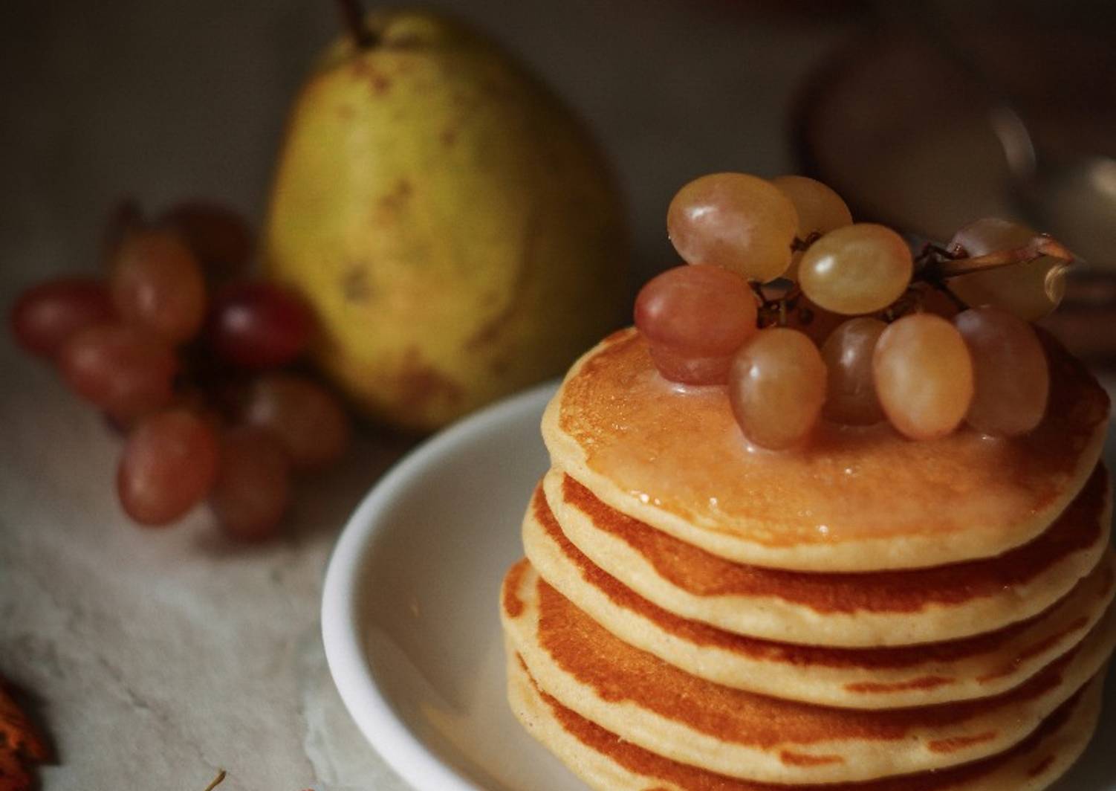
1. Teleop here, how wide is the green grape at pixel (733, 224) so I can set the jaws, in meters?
0.017
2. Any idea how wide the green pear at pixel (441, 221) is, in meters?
0.085
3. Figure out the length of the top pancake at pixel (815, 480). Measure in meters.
0.092
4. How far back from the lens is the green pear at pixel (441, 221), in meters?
0.463
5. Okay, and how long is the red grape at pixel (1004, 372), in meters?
0.023
